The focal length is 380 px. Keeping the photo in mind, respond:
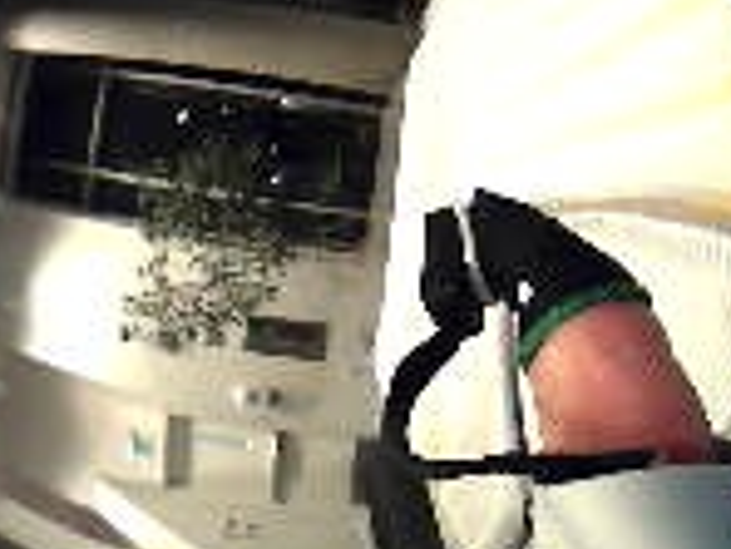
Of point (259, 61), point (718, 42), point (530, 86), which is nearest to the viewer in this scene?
point (718, 42)

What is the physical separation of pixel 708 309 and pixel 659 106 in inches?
5.12

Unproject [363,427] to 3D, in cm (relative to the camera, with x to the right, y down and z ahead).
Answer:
(-3.3, 133.1, 331.8)

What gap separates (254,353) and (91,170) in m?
2.208

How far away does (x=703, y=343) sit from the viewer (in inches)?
5.80

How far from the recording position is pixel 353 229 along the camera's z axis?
341.8cm

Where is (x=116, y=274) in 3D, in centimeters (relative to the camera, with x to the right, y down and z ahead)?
(-208.3, 11.5, 295.8)

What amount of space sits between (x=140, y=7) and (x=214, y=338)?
233.7cm

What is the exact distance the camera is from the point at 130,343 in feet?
9.886

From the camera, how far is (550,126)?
0.309m

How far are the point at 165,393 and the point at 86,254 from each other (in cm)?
133.0

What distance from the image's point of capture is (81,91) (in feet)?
9.597

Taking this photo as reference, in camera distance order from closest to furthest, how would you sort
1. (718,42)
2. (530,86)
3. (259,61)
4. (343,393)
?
(718,42) < (530,86) < (259,61) < (343,393)

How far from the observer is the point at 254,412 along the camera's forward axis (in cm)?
318.2

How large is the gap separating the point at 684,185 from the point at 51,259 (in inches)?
157.54

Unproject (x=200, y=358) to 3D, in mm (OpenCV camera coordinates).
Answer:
(-1340, 741, 3096)

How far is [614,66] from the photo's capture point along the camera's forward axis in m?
0.218

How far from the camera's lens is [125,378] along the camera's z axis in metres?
3.022

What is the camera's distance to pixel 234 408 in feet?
10.370

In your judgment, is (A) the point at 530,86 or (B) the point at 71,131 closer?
(A) the point at 530,86

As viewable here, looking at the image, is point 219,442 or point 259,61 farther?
point 219,442

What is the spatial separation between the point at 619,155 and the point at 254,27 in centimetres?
271.1
